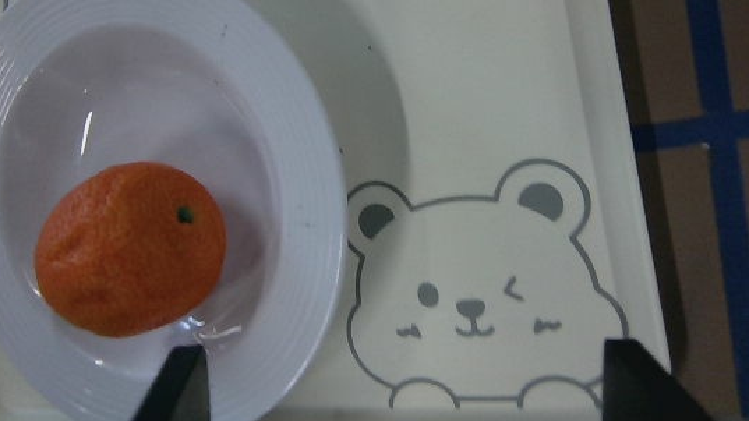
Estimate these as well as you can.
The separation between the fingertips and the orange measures 5.4 inches.
